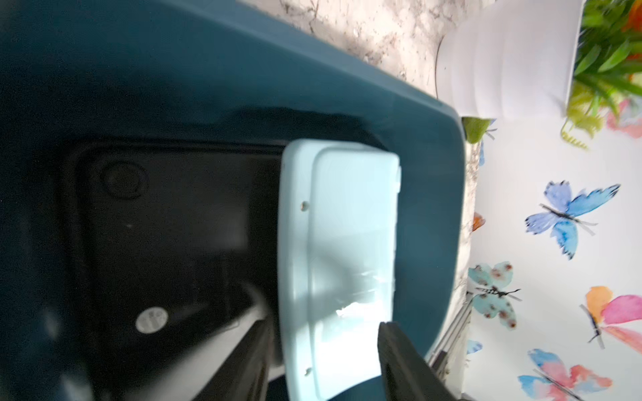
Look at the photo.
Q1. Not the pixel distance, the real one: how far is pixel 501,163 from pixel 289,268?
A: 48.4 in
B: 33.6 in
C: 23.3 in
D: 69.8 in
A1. C: 23.3 in

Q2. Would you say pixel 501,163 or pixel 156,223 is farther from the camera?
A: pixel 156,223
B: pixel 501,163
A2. B: pixel 501,163

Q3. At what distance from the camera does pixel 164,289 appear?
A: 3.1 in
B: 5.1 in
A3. A: 3.1 in

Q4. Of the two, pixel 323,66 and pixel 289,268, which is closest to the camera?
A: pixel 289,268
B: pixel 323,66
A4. B: pixel 323,66

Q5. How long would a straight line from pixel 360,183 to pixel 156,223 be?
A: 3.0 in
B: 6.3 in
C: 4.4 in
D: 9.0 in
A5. A: 3.0 in

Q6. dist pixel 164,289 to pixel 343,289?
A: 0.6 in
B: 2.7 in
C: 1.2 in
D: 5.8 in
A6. B: 2.7 in

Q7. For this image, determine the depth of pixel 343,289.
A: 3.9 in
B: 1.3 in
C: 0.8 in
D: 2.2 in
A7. A: 3.9 in

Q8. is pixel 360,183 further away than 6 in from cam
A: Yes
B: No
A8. B: No

